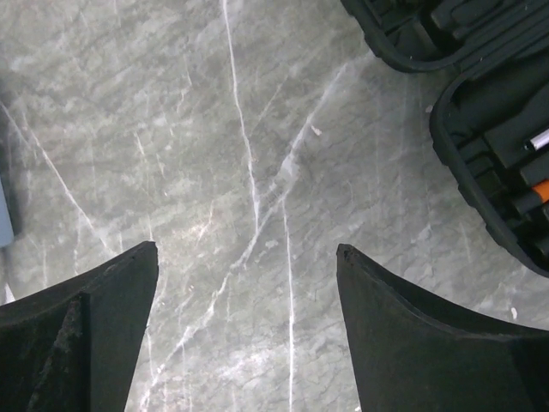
- So is point (495,145) further from the camera than 0.4m, would you say? Answer yes or no.
- no
- Point (171,71) is how far from point (519,357)? Roughly is fine.
- 0.26m or so.
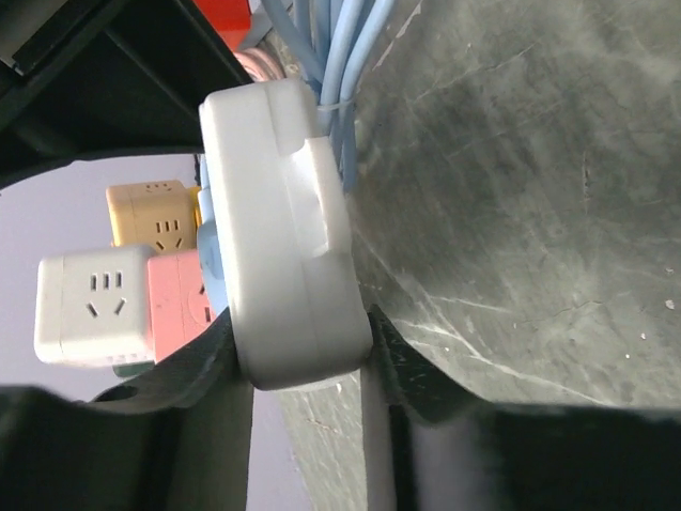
- So is point (265,210) further from the camera than 0.08m, would you say? Answer yes or no.
- yes
- Point (265,210) is how far from point (423,339)? Roughly is fine.
- 0.19m or so.
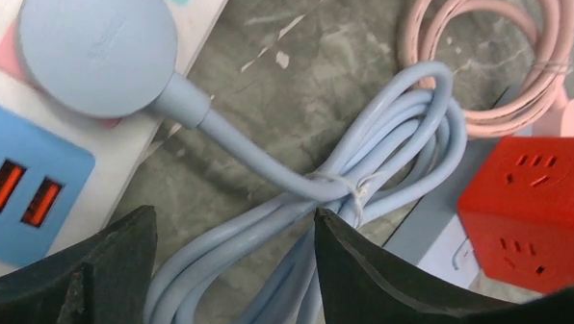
- So is point (82,139) further from the camera than 0.26m, would you say? Answer yes or no.
- no
- Point (471,148) is how far from point (307,207)? Roughly is fine.
- 0.13m or so.
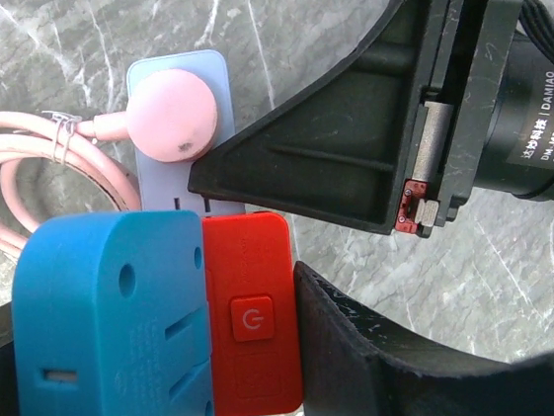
- So is point (300,2) further from the camera than 0.2m, would you say? Answer yes or no.
- yes
- Point (26,378) is how far from point (538,127)? Roughly is fine.
- 0.17m or so.
